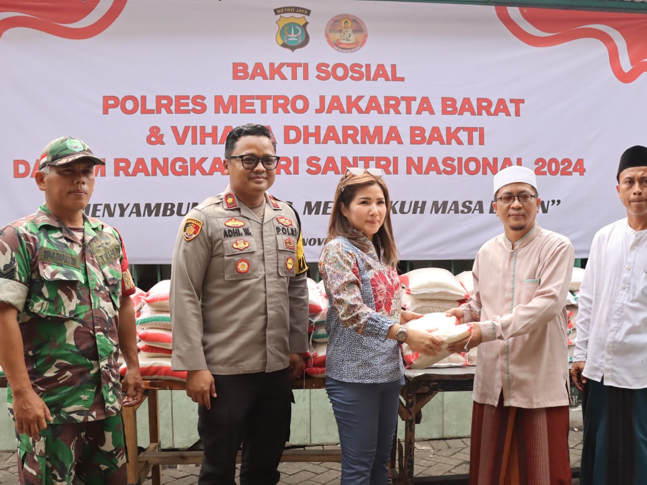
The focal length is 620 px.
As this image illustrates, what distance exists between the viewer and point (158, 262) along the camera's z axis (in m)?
4.54

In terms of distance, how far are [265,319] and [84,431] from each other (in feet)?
2.79

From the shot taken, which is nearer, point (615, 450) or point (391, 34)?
point (615, 450)

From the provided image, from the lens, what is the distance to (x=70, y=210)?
2463 millimetres

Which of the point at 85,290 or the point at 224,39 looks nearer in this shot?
the point at 85,290

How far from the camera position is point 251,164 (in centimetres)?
265

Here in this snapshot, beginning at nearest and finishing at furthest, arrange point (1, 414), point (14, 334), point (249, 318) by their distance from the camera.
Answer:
1. point (14, 334)
2. point (249, 318)
3. point (1, 414)

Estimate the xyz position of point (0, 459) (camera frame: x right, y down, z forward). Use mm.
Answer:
(-2301, 1551, 4436)

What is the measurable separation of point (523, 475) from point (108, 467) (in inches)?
70.5

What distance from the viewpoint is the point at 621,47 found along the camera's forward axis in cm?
485

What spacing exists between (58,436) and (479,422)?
1826 millimetres

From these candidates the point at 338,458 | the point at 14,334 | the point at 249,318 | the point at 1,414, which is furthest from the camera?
the point at 1,414

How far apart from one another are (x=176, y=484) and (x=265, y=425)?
150cm

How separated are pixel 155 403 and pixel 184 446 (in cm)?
104

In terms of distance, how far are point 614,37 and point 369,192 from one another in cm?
332

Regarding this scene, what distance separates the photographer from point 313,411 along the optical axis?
15.5ft

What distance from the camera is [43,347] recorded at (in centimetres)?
239

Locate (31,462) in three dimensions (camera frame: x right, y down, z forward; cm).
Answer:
(-111, 84, 236)

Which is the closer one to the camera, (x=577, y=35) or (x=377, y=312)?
(x=377, y=312)

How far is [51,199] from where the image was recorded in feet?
8.03

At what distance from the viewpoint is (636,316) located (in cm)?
284

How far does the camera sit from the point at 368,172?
2736 millimetres

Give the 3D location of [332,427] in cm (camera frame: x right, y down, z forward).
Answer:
(7, 142, 473)
